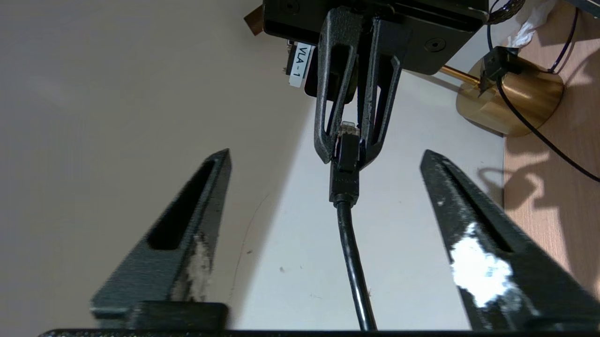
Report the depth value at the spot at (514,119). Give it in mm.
503 mm.
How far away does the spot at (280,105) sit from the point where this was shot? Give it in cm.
46 cm.
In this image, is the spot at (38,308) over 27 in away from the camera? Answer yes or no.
No.
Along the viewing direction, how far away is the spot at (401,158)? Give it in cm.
49 cm.
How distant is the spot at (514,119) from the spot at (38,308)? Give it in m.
0.68 m.
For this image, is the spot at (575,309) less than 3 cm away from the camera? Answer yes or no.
No.
